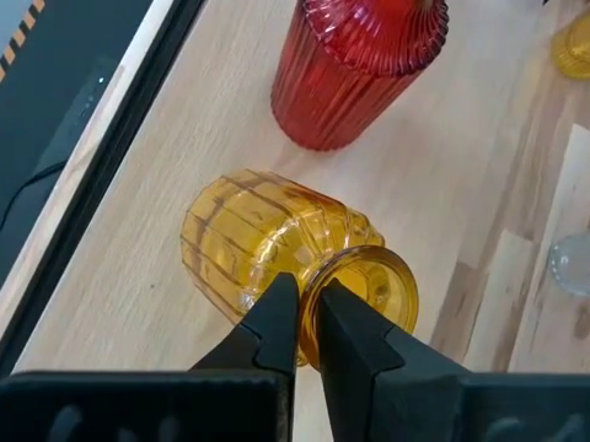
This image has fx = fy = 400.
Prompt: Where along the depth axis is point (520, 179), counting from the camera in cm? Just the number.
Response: 42.4

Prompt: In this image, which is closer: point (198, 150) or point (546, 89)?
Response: point (198, 150)

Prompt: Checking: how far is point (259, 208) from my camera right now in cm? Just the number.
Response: 13.0

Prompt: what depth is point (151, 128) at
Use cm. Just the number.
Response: 21.5

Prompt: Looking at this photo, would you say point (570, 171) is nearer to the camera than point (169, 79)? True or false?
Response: false

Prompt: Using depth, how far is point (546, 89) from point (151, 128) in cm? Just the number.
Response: 43.4

